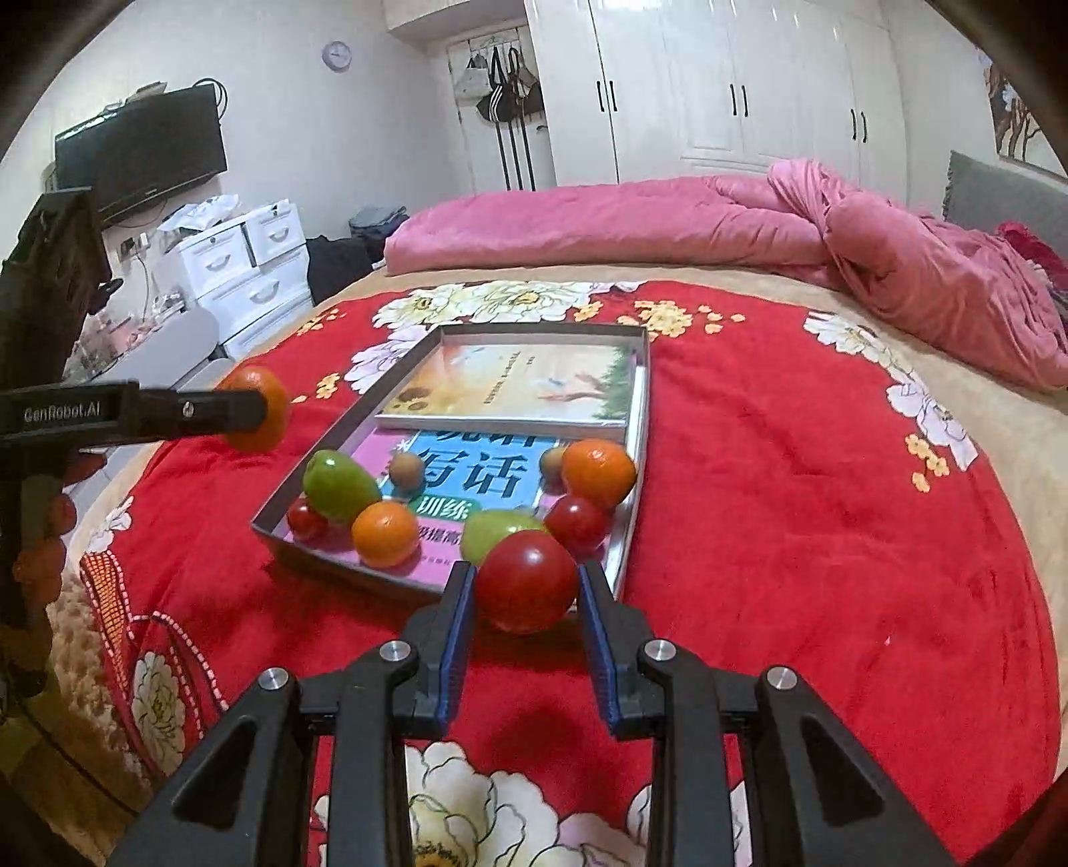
Query: Need the farther of the small round cherry tomato at pixel column 309, row 525 and the red tomato at pixel column 528, row 579 from the camera.
Result: small round cherry tomato
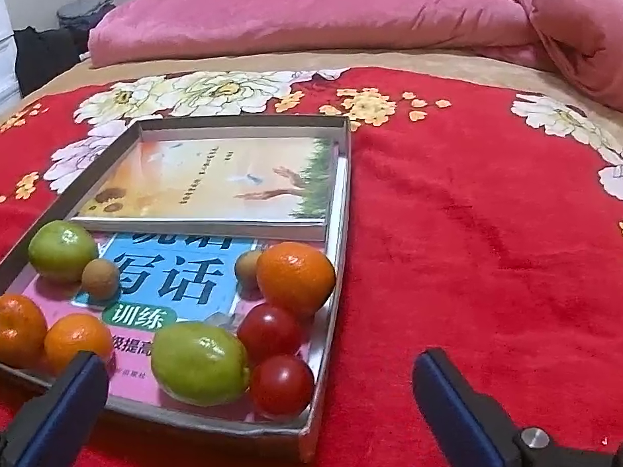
Query: Need the farther of the pink quilt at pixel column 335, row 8 and the small round cherry tomato at pixel column 284, row 382 from the camera.
Result: pink quilt
